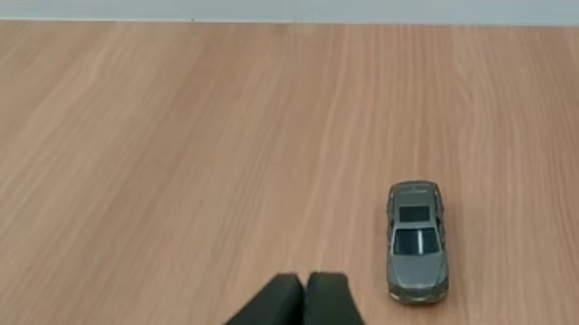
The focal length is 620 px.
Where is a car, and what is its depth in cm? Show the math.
Position in the image: (417, 258)
Opposite edges: (388, 242), (445, 242)
Apparent span = 445 - 388 = 57 px
True span: about 2.4 cm
Depth = focal length * true span / apparent span = 620 * 2.4 / 57 = 26.1 cm
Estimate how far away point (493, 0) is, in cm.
46.3
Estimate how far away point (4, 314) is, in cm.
26.6
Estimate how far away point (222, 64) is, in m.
0.433
